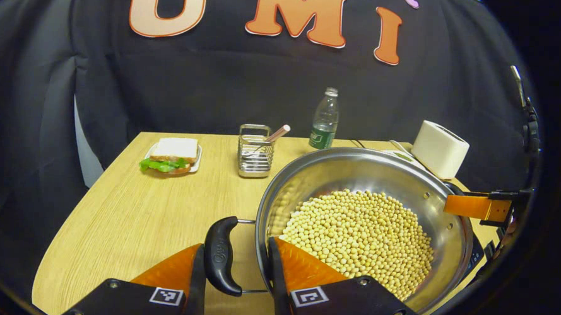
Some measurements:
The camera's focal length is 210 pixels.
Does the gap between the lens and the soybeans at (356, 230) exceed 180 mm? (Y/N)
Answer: Y
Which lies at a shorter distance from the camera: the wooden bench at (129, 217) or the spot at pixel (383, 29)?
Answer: It looks like the wooden bench at (129, 217) is nearer.
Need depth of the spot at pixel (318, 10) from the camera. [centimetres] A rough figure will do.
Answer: About 52 cm.
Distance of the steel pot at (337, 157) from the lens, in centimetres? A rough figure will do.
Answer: Approximately 26 cm.
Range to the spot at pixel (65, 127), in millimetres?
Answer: 387 mm.
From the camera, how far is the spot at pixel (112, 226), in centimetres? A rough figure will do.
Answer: That's 23 cm.
